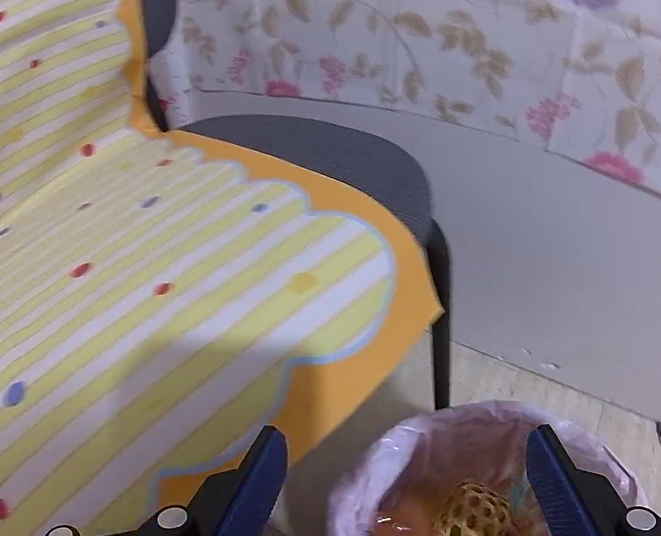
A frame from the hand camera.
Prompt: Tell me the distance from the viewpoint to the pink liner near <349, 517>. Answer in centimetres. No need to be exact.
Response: 28

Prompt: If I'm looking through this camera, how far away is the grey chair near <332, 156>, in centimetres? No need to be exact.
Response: 30

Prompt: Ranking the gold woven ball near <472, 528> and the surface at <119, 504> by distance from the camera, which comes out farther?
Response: gold woven ball near <472, 528>

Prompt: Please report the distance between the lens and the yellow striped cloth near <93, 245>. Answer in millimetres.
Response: 263

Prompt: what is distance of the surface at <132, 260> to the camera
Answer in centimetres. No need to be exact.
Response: 24

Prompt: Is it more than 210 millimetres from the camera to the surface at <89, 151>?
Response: Yes

